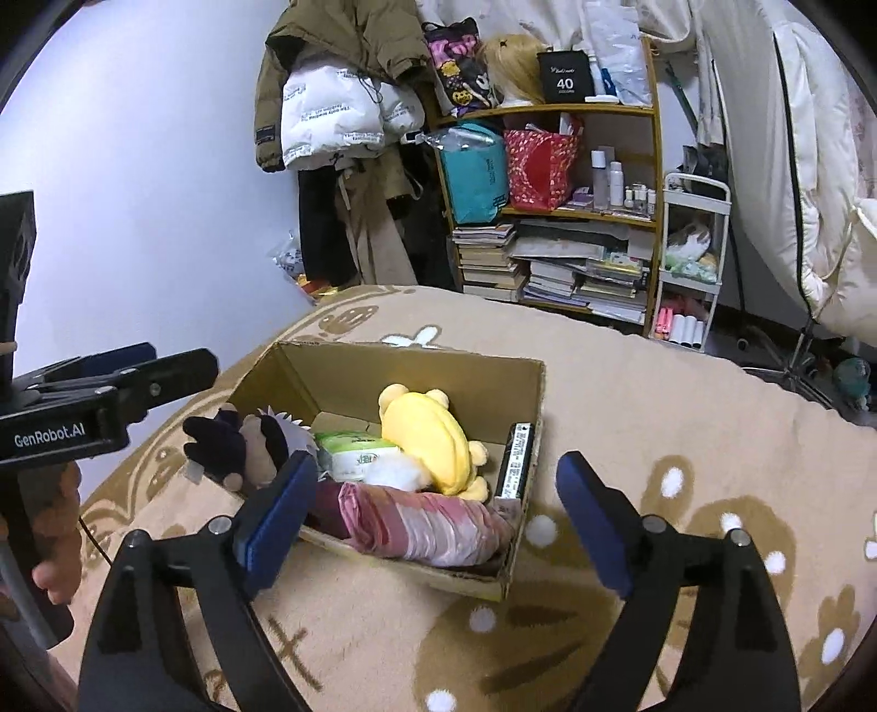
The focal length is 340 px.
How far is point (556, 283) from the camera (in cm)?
103.3
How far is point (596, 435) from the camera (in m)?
0.29
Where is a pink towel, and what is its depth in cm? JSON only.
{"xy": [437, 530], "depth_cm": 15.7}
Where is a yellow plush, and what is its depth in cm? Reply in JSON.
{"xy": [415, 421], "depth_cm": 24.4}
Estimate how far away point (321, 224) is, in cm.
102.4
